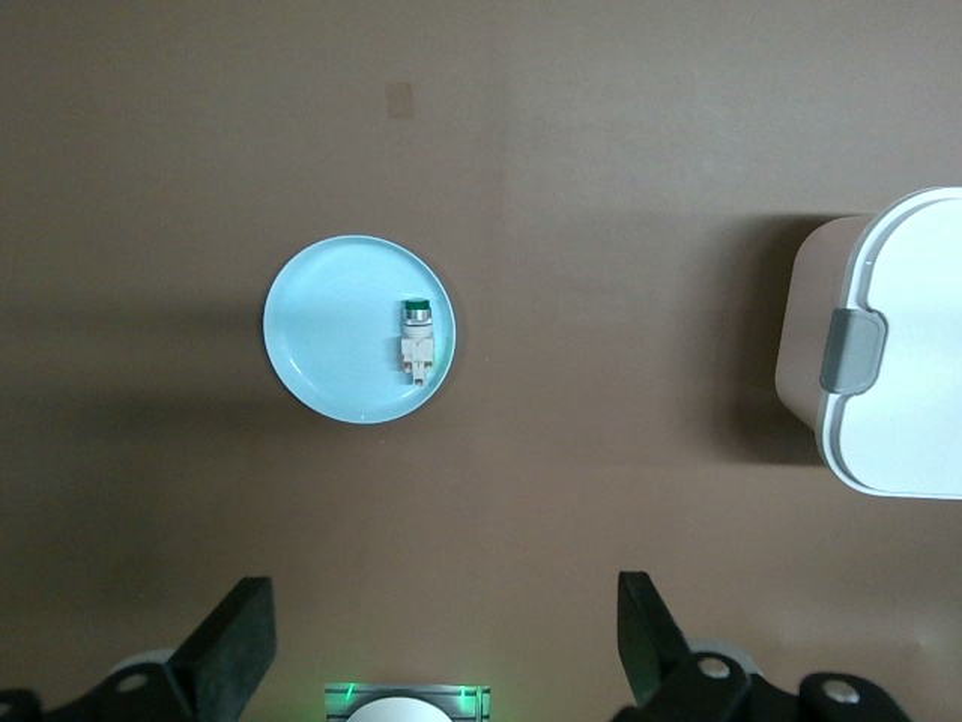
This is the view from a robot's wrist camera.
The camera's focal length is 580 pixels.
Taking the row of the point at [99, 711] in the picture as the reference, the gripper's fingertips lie above it.
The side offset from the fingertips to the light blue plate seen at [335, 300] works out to 14 centimetres to the left.
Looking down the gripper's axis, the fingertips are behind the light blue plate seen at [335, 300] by 41 centimetres.
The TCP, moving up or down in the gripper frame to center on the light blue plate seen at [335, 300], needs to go 9 centimetres up.
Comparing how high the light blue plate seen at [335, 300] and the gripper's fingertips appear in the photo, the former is higher.
